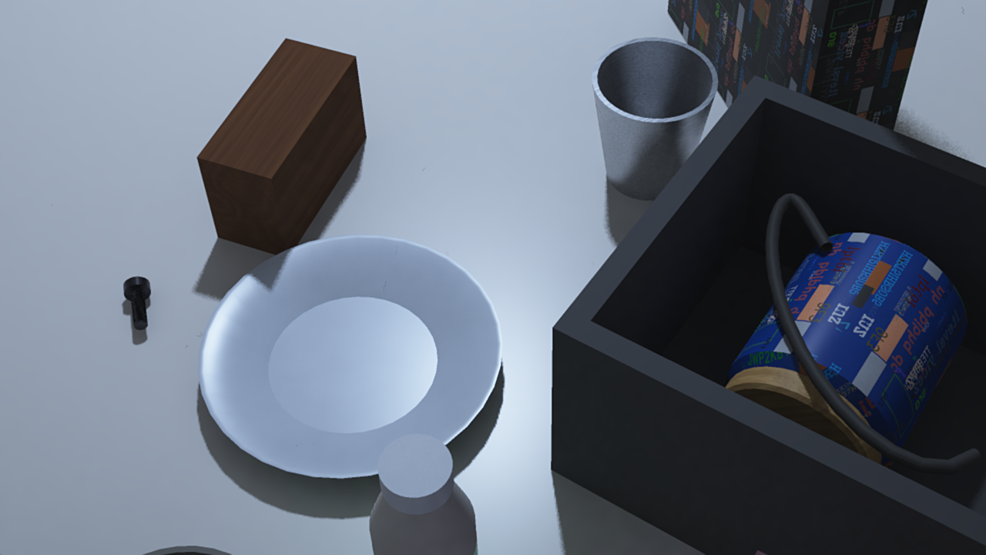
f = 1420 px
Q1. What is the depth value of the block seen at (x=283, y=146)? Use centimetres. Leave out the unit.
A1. 79.7

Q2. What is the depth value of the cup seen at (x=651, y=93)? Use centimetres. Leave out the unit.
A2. 85.9

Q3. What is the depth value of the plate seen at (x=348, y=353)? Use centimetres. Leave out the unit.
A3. 78.2

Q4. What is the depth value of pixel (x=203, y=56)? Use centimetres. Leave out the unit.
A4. 95.0

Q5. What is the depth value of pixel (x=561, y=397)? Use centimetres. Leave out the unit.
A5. 68.0

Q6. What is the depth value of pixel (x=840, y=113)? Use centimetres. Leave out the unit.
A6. 72.7

